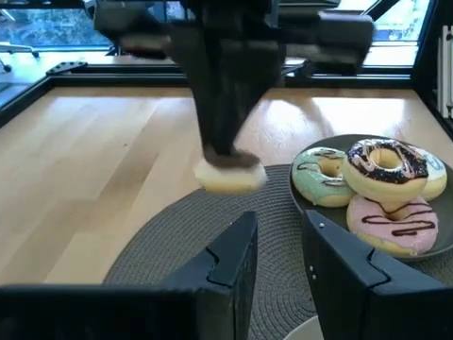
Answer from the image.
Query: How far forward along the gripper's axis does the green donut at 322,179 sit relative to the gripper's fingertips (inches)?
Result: 8.3 in.
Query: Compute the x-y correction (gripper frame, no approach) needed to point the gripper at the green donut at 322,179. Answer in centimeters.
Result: Right 6.3 cm, down 6.4 cm.
